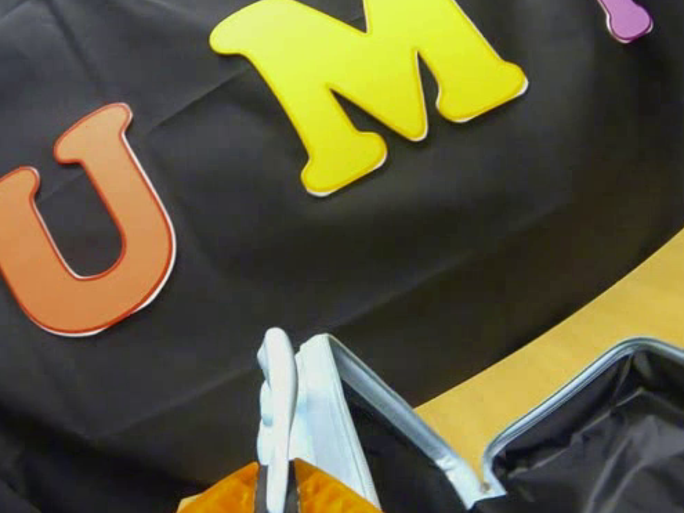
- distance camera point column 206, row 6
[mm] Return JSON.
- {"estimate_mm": 474}
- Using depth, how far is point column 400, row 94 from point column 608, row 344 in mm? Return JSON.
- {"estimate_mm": 450}
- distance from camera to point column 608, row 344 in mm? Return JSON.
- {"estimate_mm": 491}
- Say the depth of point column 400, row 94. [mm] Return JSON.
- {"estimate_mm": 507}
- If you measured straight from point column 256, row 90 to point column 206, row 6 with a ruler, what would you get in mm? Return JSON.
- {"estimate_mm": 165}
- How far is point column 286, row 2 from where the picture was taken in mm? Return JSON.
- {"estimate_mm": 480}
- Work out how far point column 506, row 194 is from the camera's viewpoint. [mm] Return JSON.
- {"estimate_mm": 538}
